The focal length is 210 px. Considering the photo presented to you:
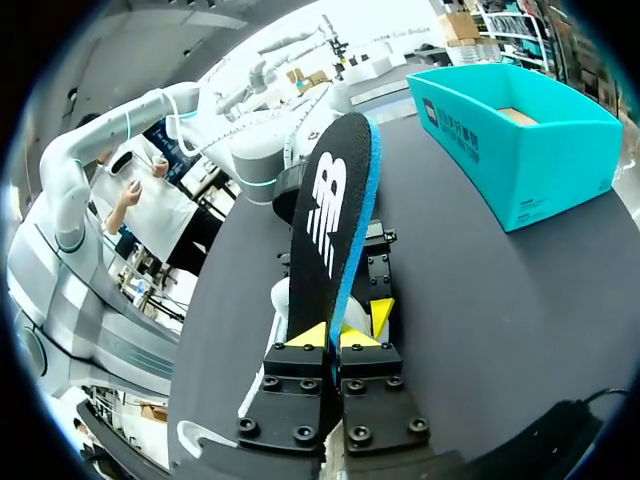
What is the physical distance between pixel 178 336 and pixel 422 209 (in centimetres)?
95.6

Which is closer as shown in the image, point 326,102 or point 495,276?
point 495,276

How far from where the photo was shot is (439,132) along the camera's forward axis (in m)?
0.323

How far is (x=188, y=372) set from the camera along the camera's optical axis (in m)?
0.296

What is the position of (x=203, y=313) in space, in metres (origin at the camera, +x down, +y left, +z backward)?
(0.149, 0.290, -0.385)

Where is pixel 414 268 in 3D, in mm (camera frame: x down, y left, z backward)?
(26, -95, -236)

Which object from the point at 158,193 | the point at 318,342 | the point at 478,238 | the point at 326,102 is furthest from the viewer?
the point at 158,193

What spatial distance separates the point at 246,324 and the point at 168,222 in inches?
35.74

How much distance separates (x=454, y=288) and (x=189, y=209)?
3.820 feet

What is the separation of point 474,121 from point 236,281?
47.5 centimetres

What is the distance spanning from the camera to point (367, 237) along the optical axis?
19.7cm

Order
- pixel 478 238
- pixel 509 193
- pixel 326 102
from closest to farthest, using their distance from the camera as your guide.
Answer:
pixel 509 193
pixel 478 238
pixel 326 102

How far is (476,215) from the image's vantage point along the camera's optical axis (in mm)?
231

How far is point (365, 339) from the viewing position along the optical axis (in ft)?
0.297

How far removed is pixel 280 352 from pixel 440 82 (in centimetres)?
55.9

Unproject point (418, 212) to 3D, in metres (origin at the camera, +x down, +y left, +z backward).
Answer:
(-0.049, -0.121, -0.283)

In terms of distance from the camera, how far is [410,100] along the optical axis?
59.9 cm

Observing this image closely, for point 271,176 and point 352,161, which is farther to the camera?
point 271,176

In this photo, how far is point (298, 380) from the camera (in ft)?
0.226

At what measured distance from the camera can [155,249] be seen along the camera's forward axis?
2.672 feet

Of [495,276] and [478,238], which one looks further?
[478,238]

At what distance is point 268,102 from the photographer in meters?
3.357

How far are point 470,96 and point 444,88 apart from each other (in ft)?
0.874
